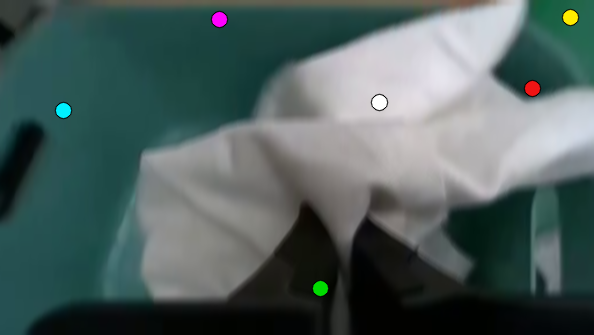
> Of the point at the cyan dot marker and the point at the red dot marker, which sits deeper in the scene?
The point at the cyan dot marker.
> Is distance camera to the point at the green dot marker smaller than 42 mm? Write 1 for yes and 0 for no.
0
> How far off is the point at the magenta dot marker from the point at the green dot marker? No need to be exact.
Around 172 mm.
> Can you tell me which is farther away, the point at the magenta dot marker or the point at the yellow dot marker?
The point at the yellow dot marker.
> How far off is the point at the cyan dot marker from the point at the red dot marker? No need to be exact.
Around 244 mm.
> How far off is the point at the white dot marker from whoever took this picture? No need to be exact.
Around 115 mm.
